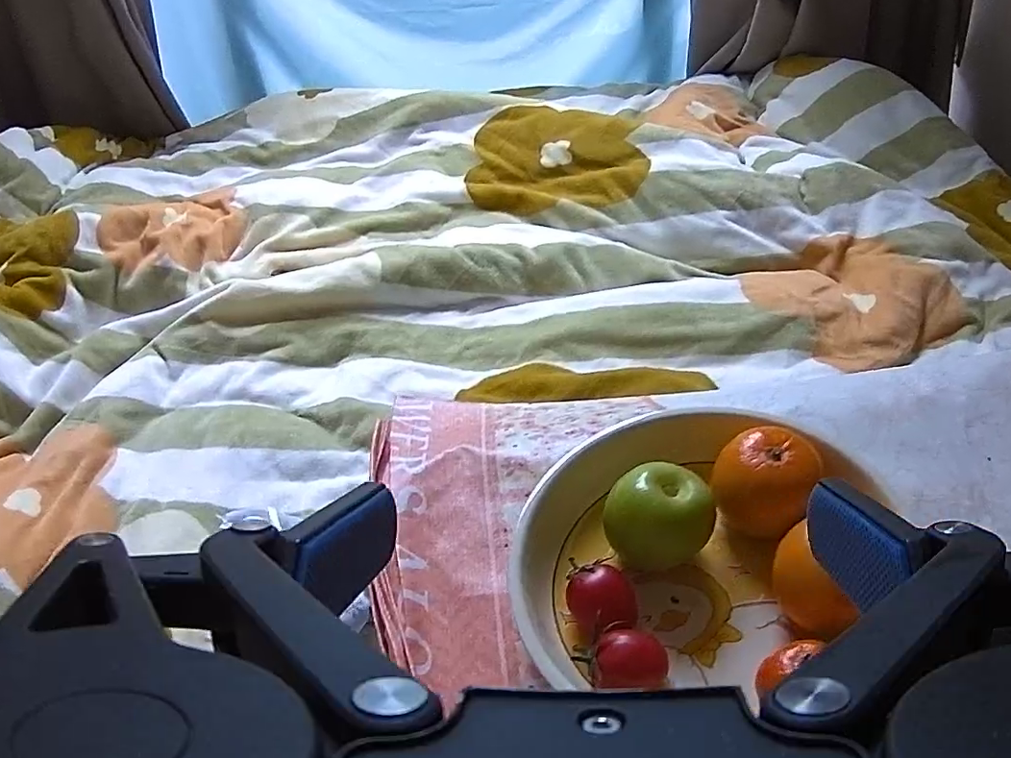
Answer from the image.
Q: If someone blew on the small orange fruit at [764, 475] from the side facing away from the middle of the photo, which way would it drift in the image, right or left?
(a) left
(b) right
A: (a)
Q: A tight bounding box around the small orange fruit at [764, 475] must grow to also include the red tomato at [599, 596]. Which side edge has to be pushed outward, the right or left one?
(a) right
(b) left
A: (b)
